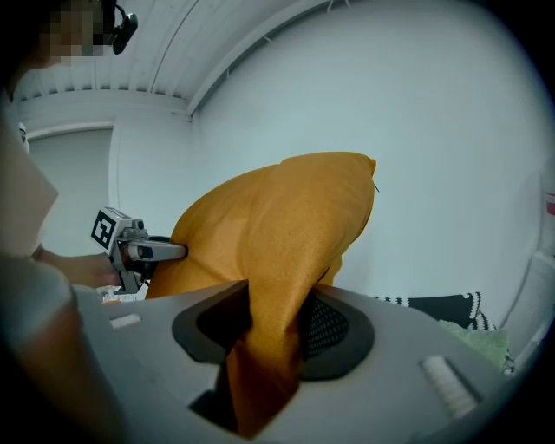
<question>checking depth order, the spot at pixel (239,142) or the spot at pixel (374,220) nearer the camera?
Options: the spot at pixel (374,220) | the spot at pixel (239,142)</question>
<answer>the spot at pixel (374,220)</answer>
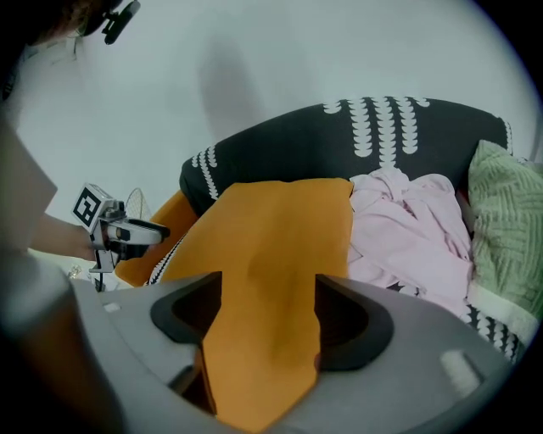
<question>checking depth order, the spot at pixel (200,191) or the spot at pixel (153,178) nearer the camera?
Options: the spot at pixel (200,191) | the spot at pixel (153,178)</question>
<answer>the spot at pixel (200,191)</answer>
